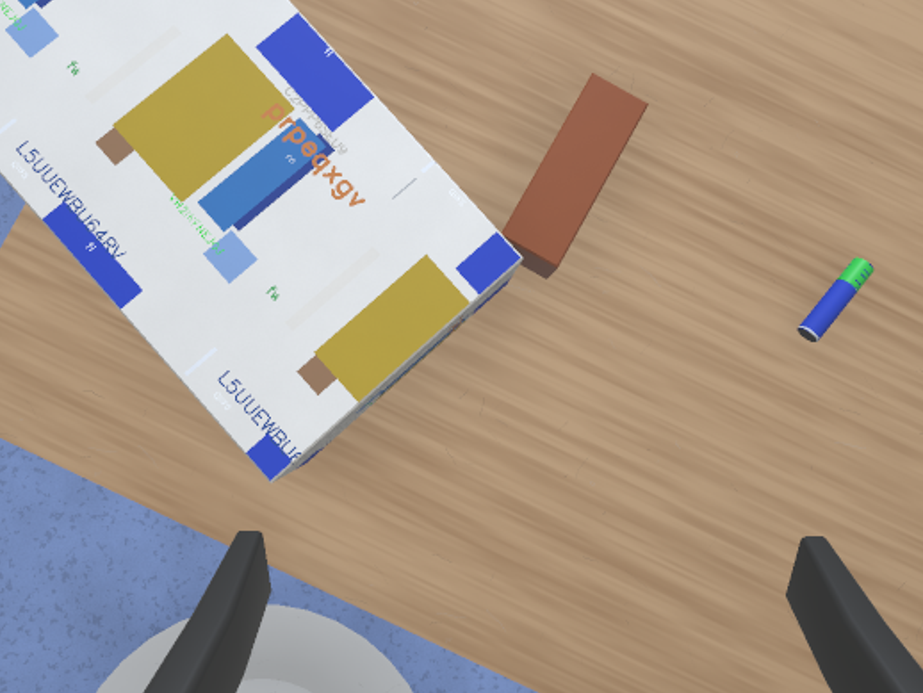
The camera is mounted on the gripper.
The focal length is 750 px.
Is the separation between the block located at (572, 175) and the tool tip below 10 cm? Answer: No
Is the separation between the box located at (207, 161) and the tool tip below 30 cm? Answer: Yes
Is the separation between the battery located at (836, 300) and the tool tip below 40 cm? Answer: Yes
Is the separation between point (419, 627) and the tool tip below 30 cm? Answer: Yes
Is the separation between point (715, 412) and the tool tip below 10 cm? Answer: No
